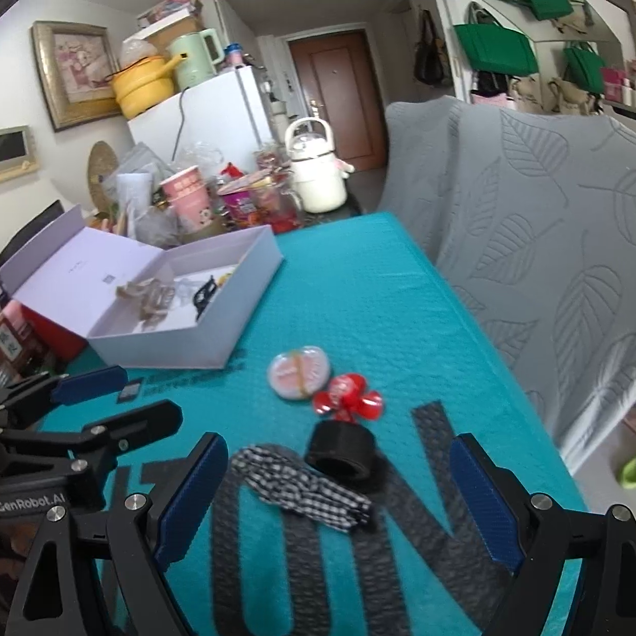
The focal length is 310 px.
the white kettle @ (318, 173)/the box @ (85, 272) closer to camera = box
the pink round compact depth (meters) = 0.268
width (the pink round compact) (meters) = 0.055
d(the white kettle @ (318, 173), the box @ (85, 272)) (meters) = 0.453
